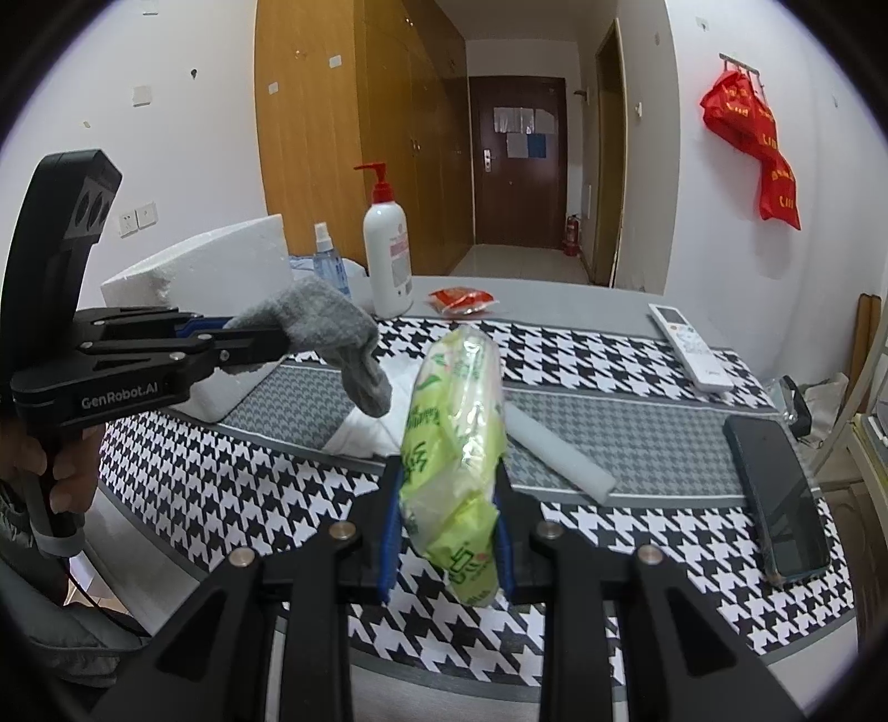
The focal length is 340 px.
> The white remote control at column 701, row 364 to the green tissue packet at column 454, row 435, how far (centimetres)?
31.7 centimeters
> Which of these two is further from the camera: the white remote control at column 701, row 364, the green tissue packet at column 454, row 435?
the white remote control
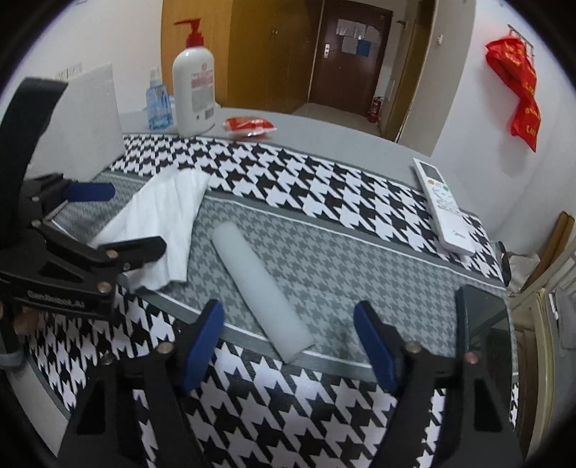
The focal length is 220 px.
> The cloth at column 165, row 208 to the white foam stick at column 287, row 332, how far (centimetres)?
14.1 centimeters
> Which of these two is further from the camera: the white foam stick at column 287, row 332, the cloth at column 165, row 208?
the cloth
